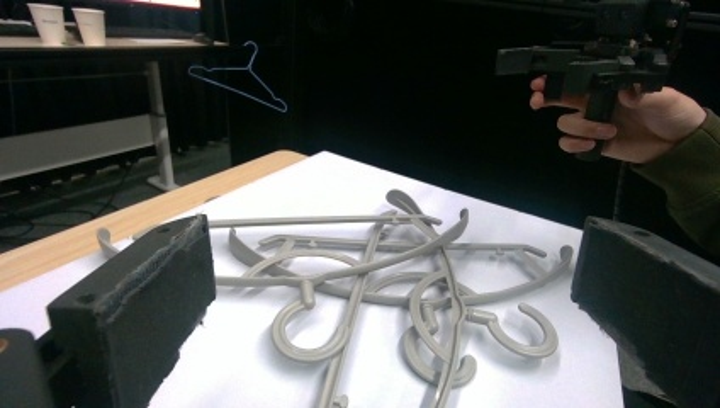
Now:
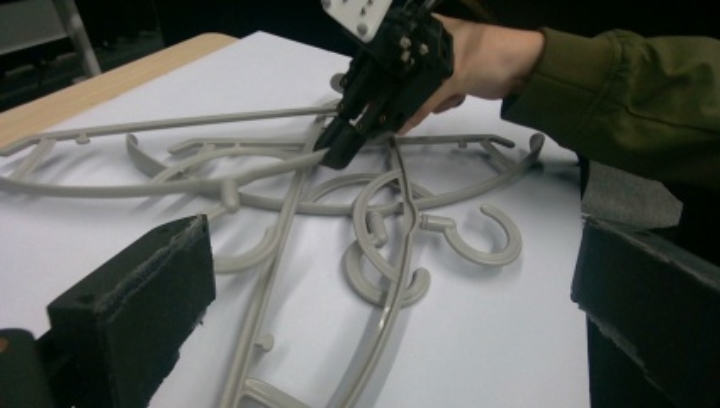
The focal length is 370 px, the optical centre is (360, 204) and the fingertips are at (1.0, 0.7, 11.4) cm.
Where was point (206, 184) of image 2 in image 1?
[288, 280]
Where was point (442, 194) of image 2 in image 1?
[484, 293]
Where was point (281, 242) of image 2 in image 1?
[350, 324]
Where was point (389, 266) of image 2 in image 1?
[442, 348]
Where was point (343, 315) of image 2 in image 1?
[402, 390]
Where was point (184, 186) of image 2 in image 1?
[269, 280]
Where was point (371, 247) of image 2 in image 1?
[425, 332]
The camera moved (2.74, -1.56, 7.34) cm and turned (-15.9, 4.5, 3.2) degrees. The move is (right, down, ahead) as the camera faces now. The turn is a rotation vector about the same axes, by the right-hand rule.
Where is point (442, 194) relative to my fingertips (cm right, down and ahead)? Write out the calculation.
Match in image 1: (484, 293)
Lens distortion: small
Corrected for the turn = (484, 293) rotated by (15.9, -4.5, -3.2) degrees = (451, 182)
Parallax in y = 182 − 194 = -12 px
Pixels from centre = 182 − 204 = -22 px
Depth = (focal length × move down − pixels from centre × move ahead) ÷ parallax = (370 × (-1.56) − (-22) × 7.34) ÷ (-12) = (-577.2 − (-161.48)) ÷ (-12) = -415.72 ÷ (-12) = 34.6 cm
Right of the camera = (x − centre x) × depth ÷ focal length = (442 − 360) × 34.6 ÷ 370 = 7.7 cm
Down from the camera = (y − centre y) × depth ÷ focal length = (194 − 204) × 34.6 ÷ 370 = -0.9 cm
From the fingertips = (right, down, depth) − fingertips = (7.7, -0.9, 34.6) − (1.0, 0.7, 11.4) = (6.7, -1.6, 23.2) cm
Between the fingers? no
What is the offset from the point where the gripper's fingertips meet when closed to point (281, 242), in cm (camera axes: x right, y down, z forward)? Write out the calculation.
Match in image 1: (350, 324)
Lens distortion: small
Corrected for the turn = (350, 324) rotated by (15.9, -4.5, -3.2) degrees = (325, 219)
Parallax in x = 325 − 281 = 44 px
Pixels from centre = 325 − 360 = -35 px
Depth = (focal length × move right − pixels from centre × move ahead) ÷ parallax = (370 × 2.74 − (-35) × 7.34) ÷ 44 = (1013.8 − (-256.9)) ÷ 44 = 1270.7 ÷ 44 = 28.9 cm
Right of the camera = (x − centre x) × depth ÷ focal length = (281 − 360) × 28.9 ÷ 370 = -6.2 cm
Down from the camera = (y − centre y) × depth ÷ focal length = (242 − 204) × 28.9 ÷ 370 = 3.0 cm
From the fingertips = (right, down, depth) − fingertips = (-6.2, 3.0, 28.9) − (1.0, 0.7, 11.4) = (-7.2, 2.3, 17.5) cm
Between the fingers? no
